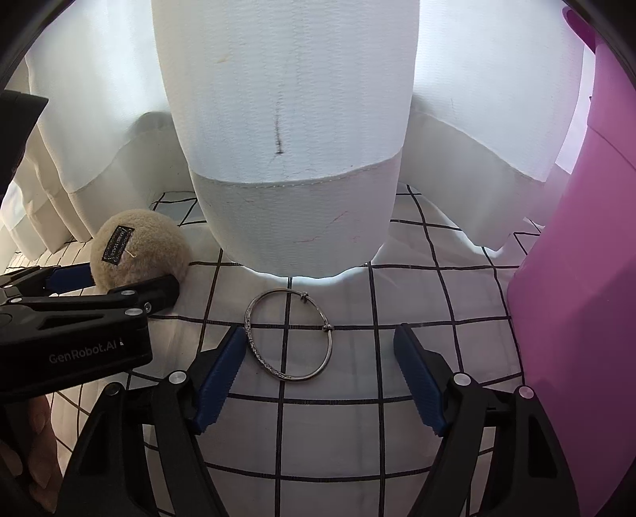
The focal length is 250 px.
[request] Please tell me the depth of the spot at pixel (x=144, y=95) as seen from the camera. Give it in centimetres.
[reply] about 14.7 centimetres
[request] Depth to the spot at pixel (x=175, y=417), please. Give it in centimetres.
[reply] about 5.2 centimetres
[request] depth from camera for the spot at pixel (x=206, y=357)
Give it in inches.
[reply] about 3.2 inches
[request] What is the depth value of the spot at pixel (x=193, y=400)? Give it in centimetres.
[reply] about 6.2 centimetres
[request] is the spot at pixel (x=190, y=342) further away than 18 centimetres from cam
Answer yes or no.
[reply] no
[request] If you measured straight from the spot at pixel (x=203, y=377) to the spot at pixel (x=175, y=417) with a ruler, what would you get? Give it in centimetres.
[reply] about 2.0 centimetres
